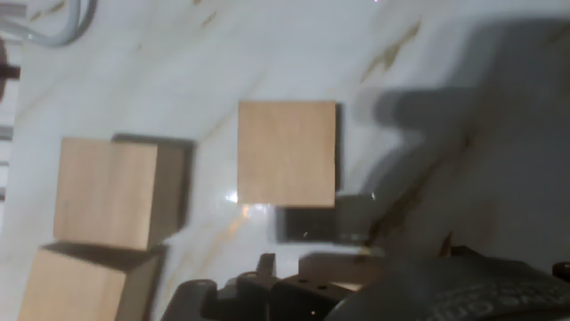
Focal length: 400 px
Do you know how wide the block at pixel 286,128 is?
Best guess: 5.6 centimetres.
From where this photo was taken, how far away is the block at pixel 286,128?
Estimated at 23.5 centimetres.
